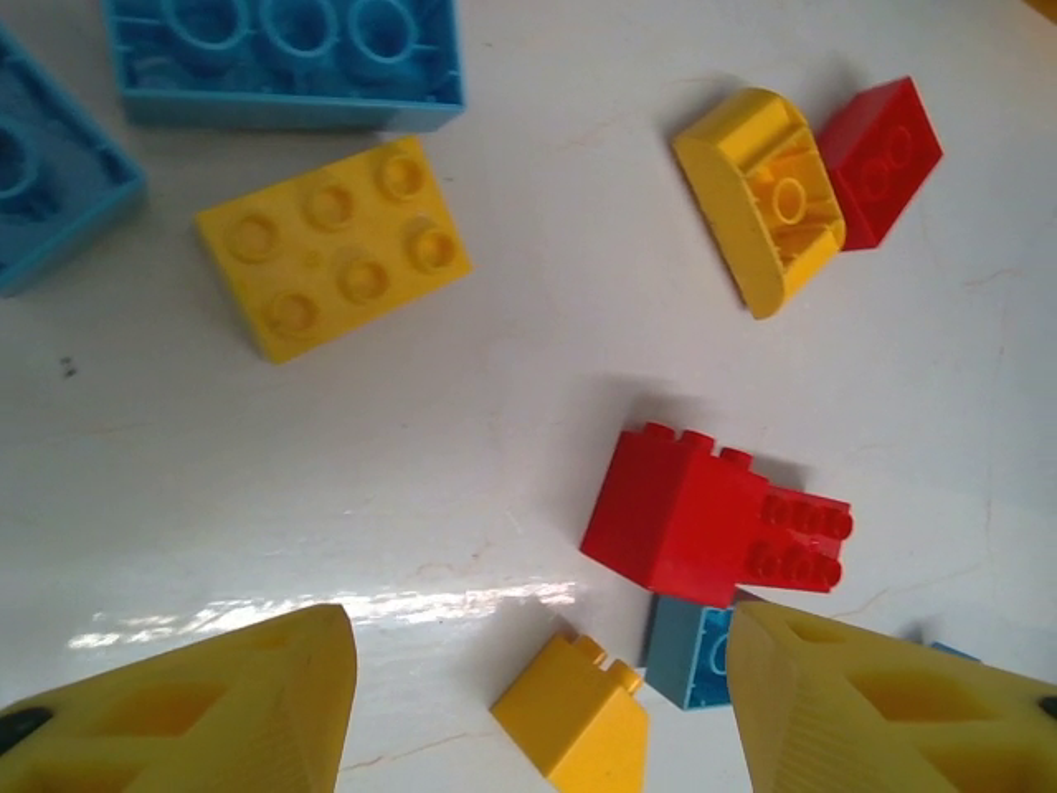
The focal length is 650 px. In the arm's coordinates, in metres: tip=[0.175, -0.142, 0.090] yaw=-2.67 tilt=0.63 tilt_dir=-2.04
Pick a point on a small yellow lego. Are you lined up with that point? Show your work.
Small yellow lego: pixel (321, 251)
Going straight down, the gripper lands at: (379, 514)
Gap right in the image: about -0.016 m
Gap up in the image: about 0.061 m
Image right, in the arm's axes = (cos(yaw), sin(yaw)) = (cos(-2.67), sin(-2.67)) = (-0.891, -0.454)
Image up, in the arm's axes = (-sin(yaw), cos(yaw)) = (0.454, -0.891)
Move = gap right * image right + gap up * image up = -0.016 * (-0.891, -0.454) + 0.061 * (0.454, -0.891) = (0.042, -0.047) m
New position = tip + move = (0.175, -0.142) + (0.042, -0.047) = (0.217, -0.189) m
Distance to move = sqrt(0.042^2 + (-0.047)^2) = 0.063 m
Lined up (within 0.02 m)? 0.063 >= 0.02, so no
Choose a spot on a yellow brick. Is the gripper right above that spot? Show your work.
Yellow brick: pixel (570, 711)
Going straight down, the gripper lands at: (379, 514)
Gap right in the image: about 0.040 m
Gap up in the image: about -0.053 m
Image right, in the arm's axes = (cos(yaw), sin(yaw)) = (cos(-2.67), sin(-2.67)) = (-0.891, -0.454)
Image up, in the arm's axes = (-sin(yaw), cos(yaw)) = (0.454, -0.891)
Move = gap right * image right + gap up * image up = 0.040 * (-0.891, -0.454) + (-0.053) * (0.454, -0.891) = (-0.060, 0.029) m
New position = tip + move = (0.175, -0.142) + (-0.060, 0.029) = (0.115, -0.113) m
Distance to move = sqrt((-0.060)^2 + 0.029^2) = 0.067 m
Lined up (within 0.02 m)? 0.067 >= 0.02, so no
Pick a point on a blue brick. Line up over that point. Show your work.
Blue brick: pixel (687, 636)
Going straight down, the gripper lands at: (379, 514)
Gap right in the image: about 0.085 m
Gap up in the image: about -0.045 m
Image right, in the arm's axes = (cos(yaw), sin(yaw)) = (cos(-2.67), sin(-2.67)) = (-0.891, -0.454)
Image up, in the arm's axes = (-sin(yaw), cos(yaw)) = (0.454, -0.891)
Move = gap right * image right + gap up * image up = 0.085 * (-0.891, -0.454) + (-0.045) * (0.454, -0.891) = (-0.096, 0.002) m
New position = tip + move = (0.175, -0.142) + (-0.096, 0.002) = (0.079, -0.140) m
Distance to move = sqrt((-0.096)^2 + 0.002^2) = 0.096 m
Lined up before moving (within 0.02 m)? 0.096 >= 0.02, so no
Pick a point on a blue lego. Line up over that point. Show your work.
Blue lego: pixel (255, 65)
Going straight down, the gripper lands at: (379, 514)
Gap right in the image: about -0.027 m
Gap up in the image: about 0.095 m
Image right, in the arm's axes = (cos(yaw), sin(yaw)) = (cos(-2.67), sin(-2.67)) = (-0.891, -0.454)
Image up, in the arm's axes = (-sin(yaw), cos(yaw)) = (0.454, -0.891)
Move = gap right * image right + gap up * image up = -0.027 * (-0.891, -0.454) + 0.095 * (0.454, -0.891) = (0.067, -0.072) m
New position = tip + move = (0.175, -0.142) + (0.067, -0.072) = (0.242, -0.214) m
Distance to move = sqrt(0.067^2 + (-0.072)^2) = 0.098 m
Lined up before moving (within 0.02 m)? 0.098 >= 0.02, so no
